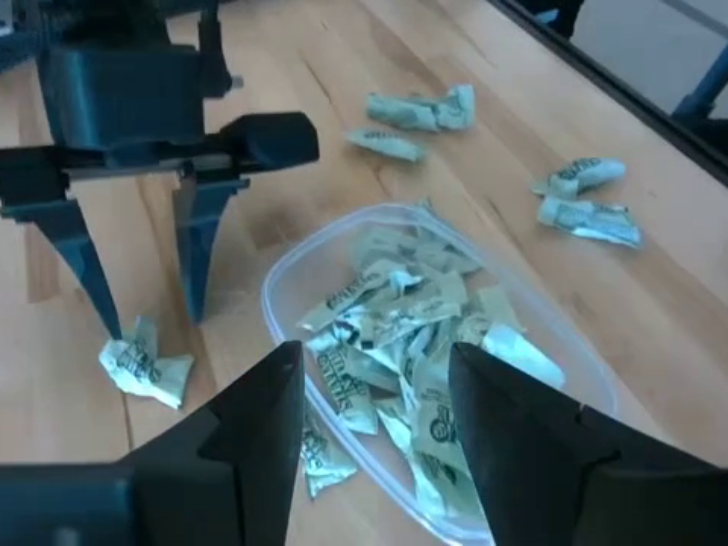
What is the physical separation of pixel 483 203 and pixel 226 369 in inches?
6.99

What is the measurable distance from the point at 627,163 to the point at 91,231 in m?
0.340

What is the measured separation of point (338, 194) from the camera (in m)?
0.309

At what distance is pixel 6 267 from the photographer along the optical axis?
278 millimetres

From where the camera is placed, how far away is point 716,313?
0.257 m

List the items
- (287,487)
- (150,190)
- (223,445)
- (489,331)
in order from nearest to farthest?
(223,445)
(287,487)
(489,331)
(150,190)

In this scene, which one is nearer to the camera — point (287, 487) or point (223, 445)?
point (223, 445)

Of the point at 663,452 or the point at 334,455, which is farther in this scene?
the point at 334,455

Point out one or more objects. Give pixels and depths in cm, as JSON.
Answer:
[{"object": "bin", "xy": [557, 372], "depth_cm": 19.9}]

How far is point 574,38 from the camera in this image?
2.143ft

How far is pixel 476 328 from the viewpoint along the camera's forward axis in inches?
7.79

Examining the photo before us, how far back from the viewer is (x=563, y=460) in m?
0.064

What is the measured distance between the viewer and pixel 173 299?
0.265 metres

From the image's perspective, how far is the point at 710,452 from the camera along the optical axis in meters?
0.217

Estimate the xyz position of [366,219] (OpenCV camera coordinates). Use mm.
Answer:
(1, -32, 298)

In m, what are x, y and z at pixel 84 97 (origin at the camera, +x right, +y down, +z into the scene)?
(-0.092, -0.057, 0.155)

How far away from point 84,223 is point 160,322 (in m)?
0.070

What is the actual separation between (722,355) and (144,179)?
1.125 feet
